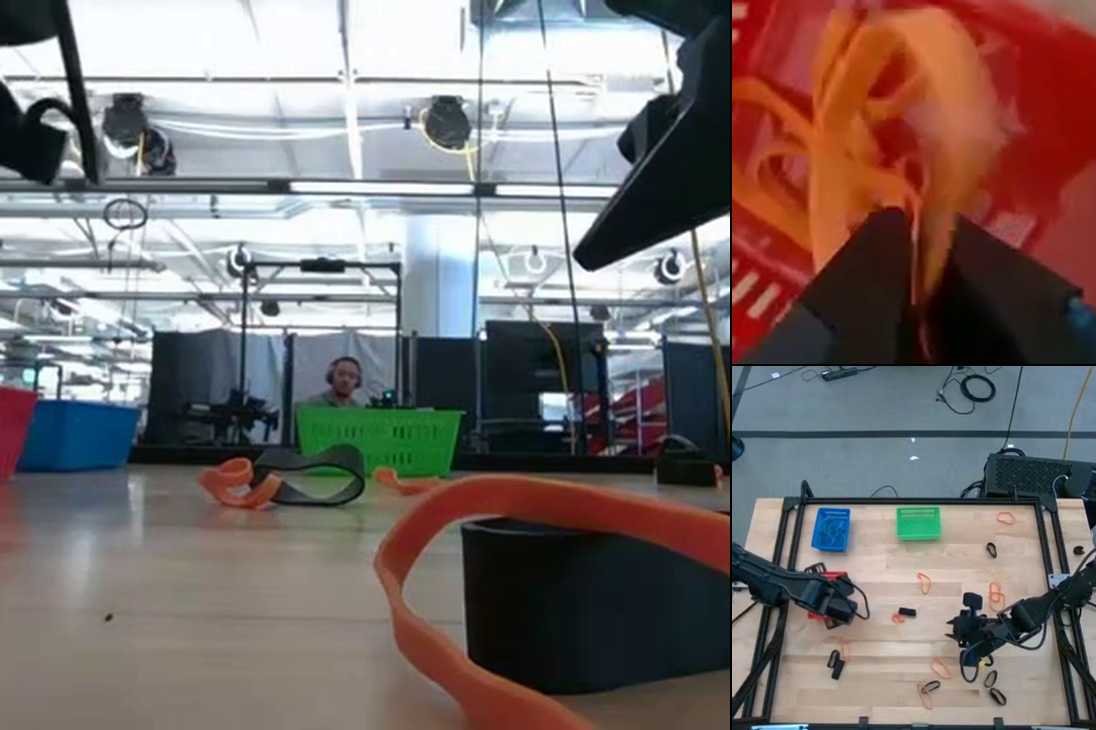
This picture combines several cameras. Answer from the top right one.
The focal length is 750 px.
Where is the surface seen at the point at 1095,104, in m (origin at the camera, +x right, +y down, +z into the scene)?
(0.041, -0.018, 0.176)

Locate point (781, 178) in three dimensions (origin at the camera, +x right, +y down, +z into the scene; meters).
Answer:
(-0.037, -0.001, 0.203)

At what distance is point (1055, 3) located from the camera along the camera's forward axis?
17.4cm

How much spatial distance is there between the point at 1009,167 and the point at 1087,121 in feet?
0.07

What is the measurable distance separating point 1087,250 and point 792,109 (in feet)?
0.27

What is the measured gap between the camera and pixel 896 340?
0.07 m

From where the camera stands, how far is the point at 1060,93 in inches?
6.96

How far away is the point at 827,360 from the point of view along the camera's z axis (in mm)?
63

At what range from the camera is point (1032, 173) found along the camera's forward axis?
0.18 meters

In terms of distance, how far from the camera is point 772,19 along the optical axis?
19.0 cm

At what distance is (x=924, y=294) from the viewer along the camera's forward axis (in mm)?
91

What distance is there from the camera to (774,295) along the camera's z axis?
20.3 centimetres

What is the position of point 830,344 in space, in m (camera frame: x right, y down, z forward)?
(-0.007, 0.014, 0.066)

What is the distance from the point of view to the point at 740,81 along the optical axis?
0.19 m

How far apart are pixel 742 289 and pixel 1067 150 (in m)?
0.09

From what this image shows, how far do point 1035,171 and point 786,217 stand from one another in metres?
0.07

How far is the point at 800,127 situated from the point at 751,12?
3.2 cm
